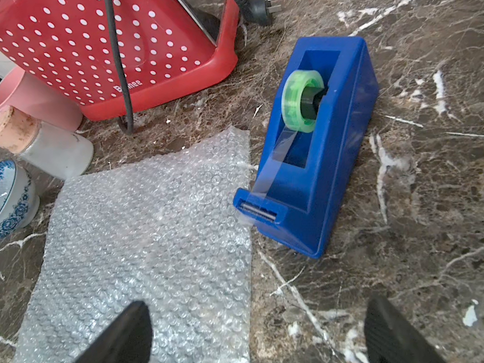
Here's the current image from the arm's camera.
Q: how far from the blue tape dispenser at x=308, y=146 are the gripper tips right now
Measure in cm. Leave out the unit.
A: 14.2
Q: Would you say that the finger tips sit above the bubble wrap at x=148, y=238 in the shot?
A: no
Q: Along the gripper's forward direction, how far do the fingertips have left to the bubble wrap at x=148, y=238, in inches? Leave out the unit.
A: 7.4
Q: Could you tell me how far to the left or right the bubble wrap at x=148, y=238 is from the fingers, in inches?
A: left by 4.7
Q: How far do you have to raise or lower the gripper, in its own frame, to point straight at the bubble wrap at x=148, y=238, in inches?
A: down by 5.8
